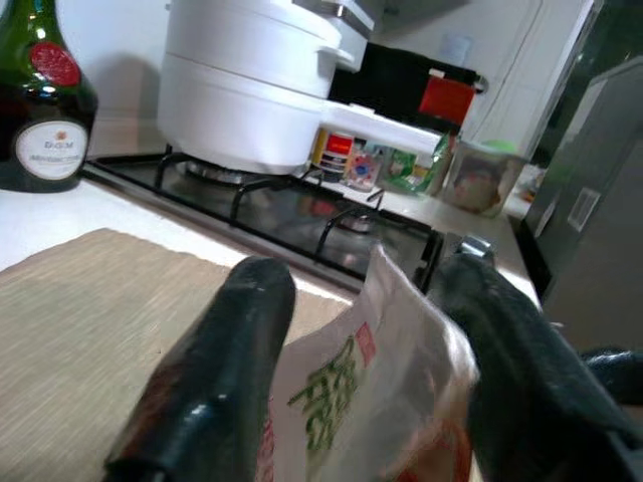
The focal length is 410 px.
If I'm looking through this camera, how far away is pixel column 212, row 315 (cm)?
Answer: 6.9
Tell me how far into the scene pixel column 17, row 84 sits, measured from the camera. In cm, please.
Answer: 32.4
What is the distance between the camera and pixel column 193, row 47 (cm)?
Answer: 40.7
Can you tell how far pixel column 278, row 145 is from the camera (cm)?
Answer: 45.4
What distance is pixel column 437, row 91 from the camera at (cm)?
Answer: 97.8
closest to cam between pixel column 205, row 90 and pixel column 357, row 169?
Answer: pixel column 205, row 90
